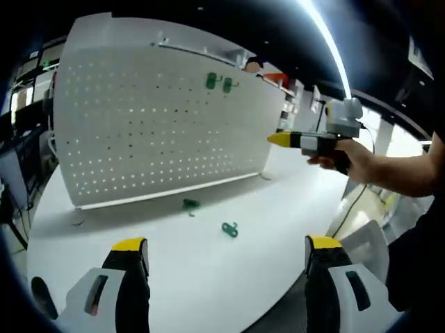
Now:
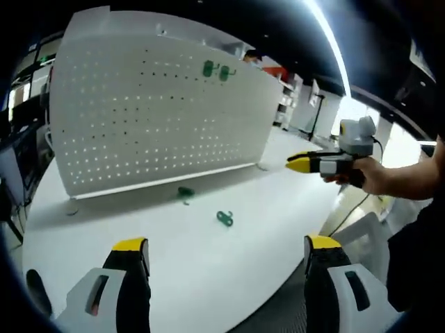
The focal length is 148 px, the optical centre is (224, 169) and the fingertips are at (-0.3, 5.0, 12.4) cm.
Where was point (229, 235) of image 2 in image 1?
[233, 246]
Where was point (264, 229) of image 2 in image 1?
[268, 239]
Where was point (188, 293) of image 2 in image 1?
[192, 301]
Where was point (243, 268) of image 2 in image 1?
[248, 277]
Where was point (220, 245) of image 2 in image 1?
[225, 255]
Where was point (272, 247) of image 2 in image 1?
[276, 256]
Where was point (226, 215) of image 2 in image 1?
[231, 226]
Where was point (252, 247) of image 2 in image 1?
[256, 257]
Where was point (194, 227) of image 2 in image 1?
[199, 238]
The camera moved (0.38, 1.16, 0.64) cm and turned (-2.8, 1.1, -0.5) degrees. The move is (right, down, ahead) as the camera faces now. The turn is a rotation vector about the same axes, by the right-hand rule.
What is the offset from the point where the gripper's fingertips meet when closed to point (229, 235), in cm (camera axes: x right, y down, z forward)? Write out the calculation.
Match in image 1: (233, 246)
Lens distortion: small
With the camera's turn undone = (233, 246) rotated by (2.8, -1.1, 0.5) degrees = (229, 237)
Shift in y = 237 − 235 = 2 px, too small to triangulate
Depth by eye ≈ 29.0 cm
Right of the camera ≈ 0.9 cm
Down from the camera ≈ 13.9 cm
Offset = (right, down, depth) − fingertips = (0.9, 13.9, 29.0) − (-0.3, 5.0, 12.4) = (1.2, 8.9, 16.6) cm
Between the fingers? no
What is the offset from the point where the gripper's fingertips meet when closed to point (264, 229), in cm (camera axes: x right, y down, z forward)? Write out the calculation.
Match in image 1: (268, 239)
Lens distortion: too large to triangulate
Depth by eye ≈ 32.1 cm
Right of the camera ≈ 9.4 cm
Down from the camera ≈ 14.3 cm
Offset = (right, down, depth) − fingertips = (9.4, 14.3, 32.1) − (-0.3, 5.0, 12.4) = (9.7, 9.3, 19.7) cm
Between the fingers? no
